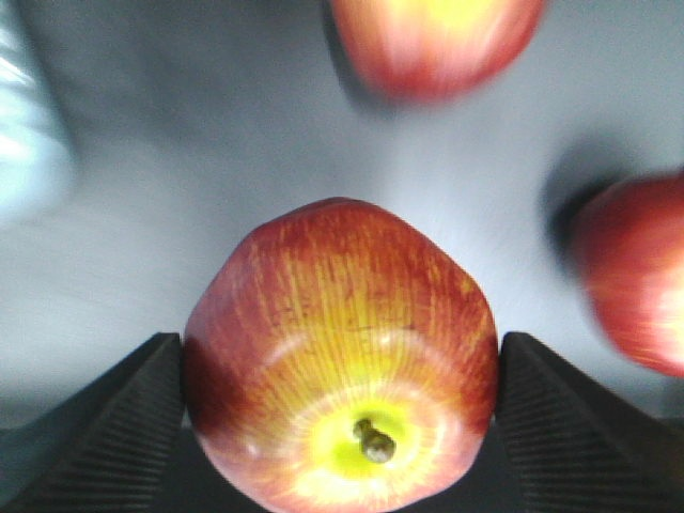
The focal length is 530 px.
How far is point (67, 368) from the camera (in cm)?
31.4
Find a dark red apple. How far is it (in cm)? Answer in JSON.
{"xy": [340, 346], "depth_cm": 9.7}
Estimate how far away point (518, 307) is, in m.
0.29
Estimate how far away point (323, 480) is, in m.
0.11
